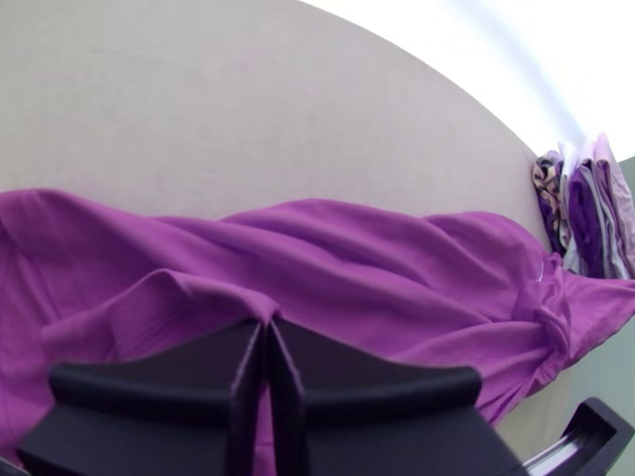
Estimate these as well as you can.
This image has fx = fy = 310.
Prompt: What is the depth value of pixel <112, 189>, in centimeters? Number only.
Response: 12.9

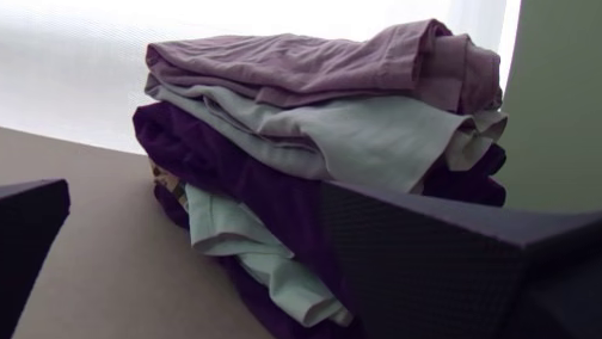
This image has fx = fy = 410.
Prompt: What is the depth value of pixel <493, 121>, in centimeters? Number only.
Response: 28.9

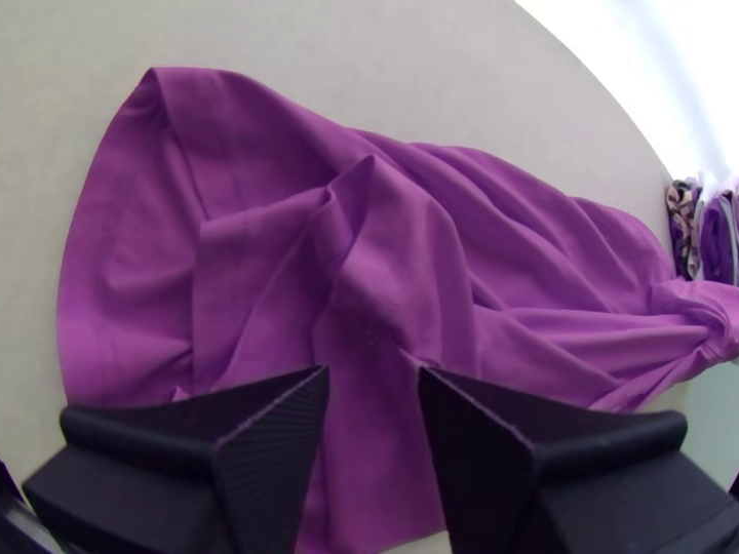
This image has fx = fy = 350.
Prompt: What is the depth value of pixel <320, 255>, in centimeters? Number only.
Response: 13.2

